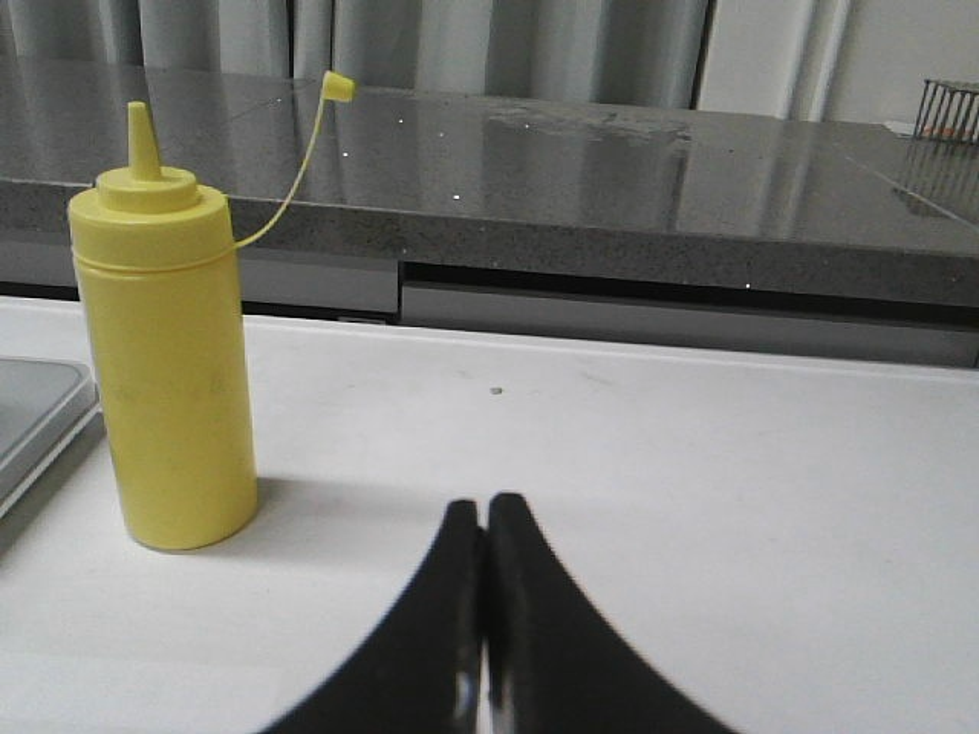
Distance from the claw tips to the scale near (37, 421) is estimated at 355 mm.
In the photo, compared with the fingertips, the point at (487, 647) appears lower.
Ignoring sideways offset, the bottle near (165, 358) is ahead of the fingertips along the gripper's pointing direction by 191 mm.
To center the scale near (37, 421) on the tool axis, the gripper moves 232 mm left and 99 mm down.
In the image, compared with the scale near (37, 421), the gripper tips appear lower.
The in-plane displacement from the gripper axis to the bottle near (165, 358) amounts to 135 mm left and 42 mm down.
